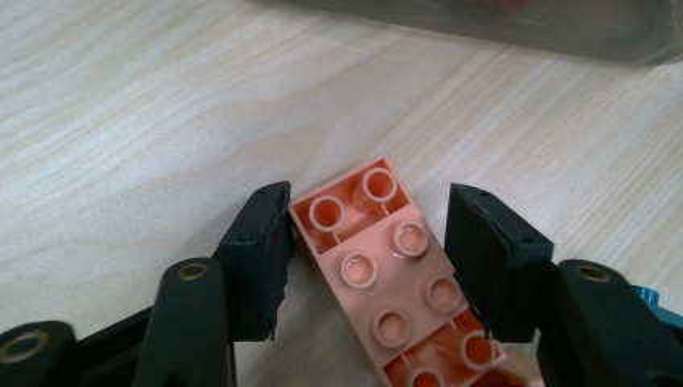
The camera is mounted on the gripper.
the salmon-pink studded plastic brick at (387, 273) depth: 84 millimetres
the spot at (500, 73) camera depth: 135 millimetres
the salmon-pink studded plastic brick at (387, 273) to the spot at (669, 203) dist: 125 millimetres
estimated depth of the spot at (235, 57): 121 millimetres
3D dist the spot at (120, 50) to the spot at (235, 57): 38 millimetres
the spot at (113, 245) depth estimate: 102 millimetres
estimated 3D distance, the spot at (500, 73) to the spot at (113, 245): 147 millimetres
